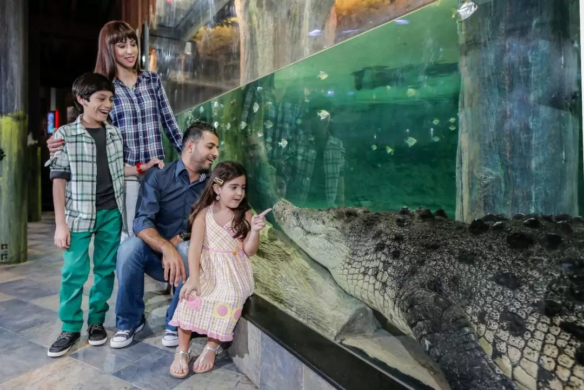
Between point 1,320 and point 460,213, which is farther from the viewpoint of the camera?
point 1,320

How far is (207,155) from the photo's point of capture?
80.8 inches

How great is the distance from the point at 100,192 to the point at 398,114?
165 cm

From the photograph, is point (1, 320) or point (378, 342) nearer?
point (378, 342)

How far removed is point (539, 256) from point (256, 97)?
1740 millimetres

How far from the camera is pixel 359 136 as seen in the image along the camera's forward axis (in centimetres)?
143

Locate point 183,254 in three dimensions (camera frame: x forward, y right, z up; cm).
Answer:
(202, -58, -32)

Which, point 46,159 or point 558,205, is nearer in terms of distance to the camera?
point 558,205

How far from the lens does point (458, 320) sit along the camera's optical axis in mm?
1061

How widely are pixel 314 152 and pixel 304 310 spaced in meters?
0.73

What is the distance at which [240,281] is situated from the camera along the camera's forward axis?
175 cm

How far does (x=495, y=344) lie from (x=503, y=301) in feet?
0.39

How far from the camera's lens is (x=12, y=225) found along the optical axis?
4055 millimetres

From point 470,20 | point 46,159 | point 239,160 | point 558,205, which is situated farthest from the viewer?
point 46,159

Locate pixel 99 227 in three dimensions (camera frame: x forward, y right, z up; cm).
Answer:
(208, -106, -18)

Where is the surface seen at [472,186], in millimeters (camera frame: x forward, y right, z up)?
(1026, 492, 22)

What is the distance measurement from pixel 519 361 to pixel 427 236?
1.45ft

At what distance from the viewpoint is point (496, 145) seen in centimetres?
98

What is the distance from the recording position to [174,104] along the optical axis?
13.9ft

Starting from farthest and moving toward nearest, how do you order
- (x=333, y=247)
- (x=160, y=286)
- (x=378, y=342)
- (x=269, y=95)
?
(x=160, y=286) → (x=269, y=95) → (x=333, y=247) → (x=378, y=342)

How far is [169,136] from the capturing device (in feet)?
8.62

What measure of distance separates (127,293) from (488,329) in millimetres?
1747

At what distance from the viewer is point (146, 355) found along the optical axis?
191 cm
